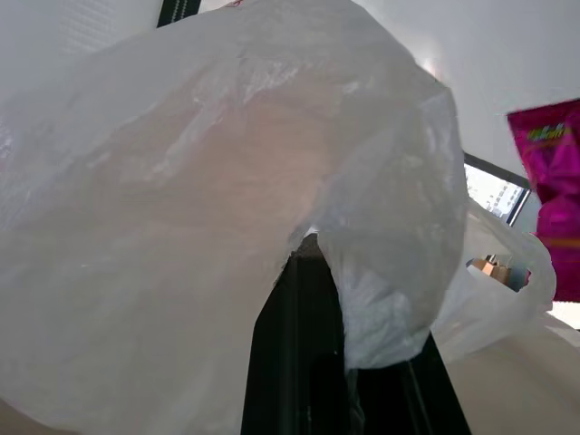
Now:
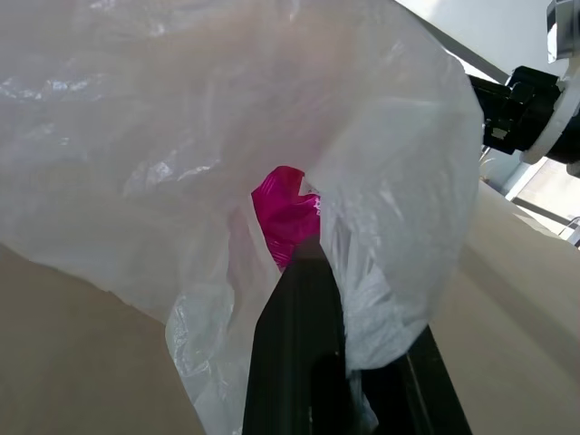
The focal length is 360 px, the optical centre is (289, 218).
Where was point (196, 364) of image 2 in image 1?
out of view
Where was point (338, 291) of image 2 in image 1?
on the gripper
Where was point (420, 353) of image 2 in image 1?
on the gripper
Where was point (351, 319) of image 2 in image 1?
moved
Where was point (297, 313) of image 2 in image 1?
on the gripper
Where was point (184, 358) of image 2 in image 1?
out of view
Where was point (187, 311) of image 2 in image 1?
out of view
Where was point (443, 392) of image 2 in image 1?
on the gripper
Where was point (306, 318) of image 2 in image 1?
on the gripper
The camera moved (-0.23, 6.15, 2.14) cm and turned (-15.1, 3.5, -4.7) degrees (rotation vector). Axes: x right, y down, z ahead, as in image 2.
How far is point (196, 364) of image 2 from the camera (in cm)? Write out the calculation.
Match in image 1: out of view, so can't triangulate
Depth by eye ≈ 11.6 cm
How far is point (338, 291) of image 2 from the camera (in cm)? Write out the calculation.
Match in image 1: it moves with the camera, so can't triangulate
Depth by eye ≈ 6.5 cm
